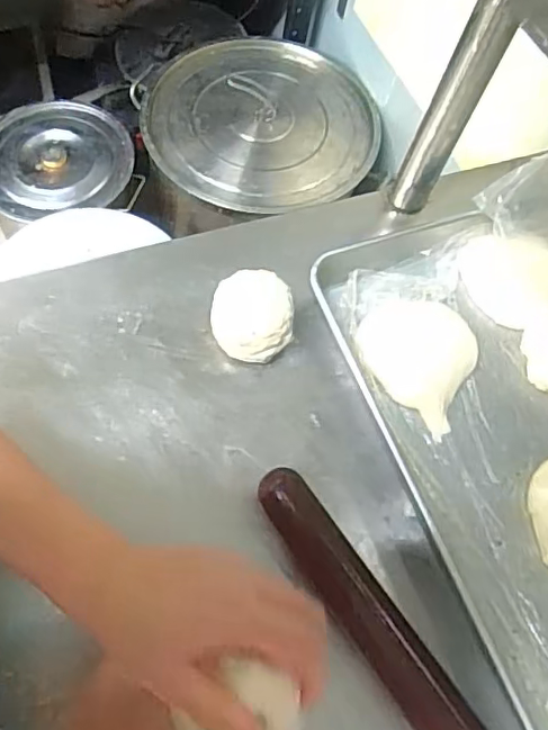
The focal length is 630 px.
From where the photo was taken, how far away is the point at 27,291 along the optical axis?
58.1 cm

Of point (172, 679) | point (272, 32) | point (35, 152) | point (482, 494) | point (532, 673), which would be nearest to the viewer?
point (172, 679)

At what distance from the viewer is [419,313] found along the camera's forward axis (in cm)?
60.8

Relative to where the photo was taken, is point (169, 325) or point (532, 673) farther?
point (169, 325)

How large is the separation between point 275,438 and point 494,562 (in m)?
0.189

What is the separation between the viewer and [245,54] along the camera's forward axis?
4.197ft

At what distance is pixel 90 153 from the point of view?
1.227 m

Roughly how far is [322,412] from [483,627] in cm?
18.9

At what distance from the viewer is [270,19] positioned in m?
1.348

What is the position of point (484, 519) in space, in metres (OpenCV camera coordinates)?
(0.165, 0.117, 0.559)

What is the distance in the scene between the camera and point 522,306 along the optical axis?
63.5 centimetres

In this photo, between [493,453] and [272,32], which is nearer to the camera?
[493,453]

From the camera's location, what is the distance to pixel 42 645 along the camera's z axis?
48.0 centimetres

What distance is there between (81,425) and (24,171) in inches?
33.68

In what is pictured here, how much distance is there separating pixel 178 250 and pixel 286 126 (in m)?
0.695

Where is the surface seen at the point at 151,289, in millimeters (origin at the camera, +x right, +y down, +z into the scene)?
(-120, -74, 595)

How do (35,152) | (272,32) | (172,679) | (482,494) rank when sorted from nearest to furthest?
(172,679) < (482,494) < (35,152) < (272,32)

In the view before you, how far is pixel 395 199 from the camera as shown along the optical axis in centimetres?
66.9

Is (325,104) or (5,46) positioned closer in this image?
(325,104)

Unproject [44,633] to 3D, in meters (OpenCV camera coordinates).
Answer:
(-0.170, 0.191, 0.482)

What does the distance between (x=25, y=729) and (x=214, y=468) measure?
21.9cm

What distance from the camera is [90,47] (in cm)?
155.1

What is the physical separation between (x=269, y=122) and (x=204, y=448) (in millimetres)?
850
